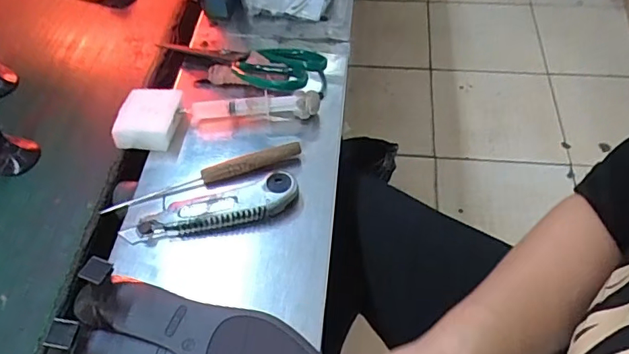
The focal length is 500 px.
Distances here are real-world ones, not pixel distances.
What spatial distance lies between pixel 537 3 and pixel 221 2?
1.75m

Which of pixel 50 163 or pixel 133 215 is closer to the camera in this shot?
pixel 133 215

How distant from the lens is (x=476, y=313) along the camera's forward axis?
29.7 centimetres

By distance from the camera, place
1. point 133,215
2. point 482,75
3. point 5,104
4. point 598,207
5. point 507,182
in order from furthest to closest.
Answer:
point 482,75
point 507,182
point 5,104
point 133,215
point 598,207

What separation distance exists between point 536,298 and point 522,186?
49.32 inches

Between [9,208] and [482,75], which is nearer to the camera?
[9,208]

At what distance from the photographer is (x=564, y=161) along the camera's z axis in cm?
152.5

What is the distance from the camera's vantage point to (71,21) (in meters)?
0.72

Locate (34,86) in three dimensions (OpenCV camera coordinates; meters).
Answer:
(-0.360, -0.117, 0.644)

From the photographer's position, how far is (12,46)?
26.99 inches

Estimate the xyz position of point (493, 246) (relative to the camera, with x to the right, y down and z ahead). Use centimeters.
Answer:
(19.6, 7.7, 55.0)

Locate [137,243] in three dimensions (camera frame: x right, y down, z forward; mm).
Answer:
(-162, 61, 460)

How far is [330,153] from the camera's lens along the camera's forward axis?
534 millimetres

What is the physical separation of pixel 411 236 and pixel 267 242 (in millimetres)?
191

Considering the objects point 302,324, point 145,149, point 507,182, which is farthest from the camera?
point 507,182

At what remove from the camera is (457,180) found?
4.903 ft

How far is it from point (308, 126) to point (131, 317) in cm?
26.2

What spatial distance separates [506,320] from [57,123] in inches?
21.38

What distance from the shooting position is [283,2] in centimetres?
64.8

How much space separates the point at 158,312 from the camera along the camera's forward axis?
1.341 feet

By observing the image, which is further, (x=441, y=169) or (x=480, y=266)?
(x=441, y=169)

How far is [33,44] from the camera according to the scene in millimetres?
692

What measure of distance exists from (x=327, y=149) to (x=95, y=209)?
0.24 meters
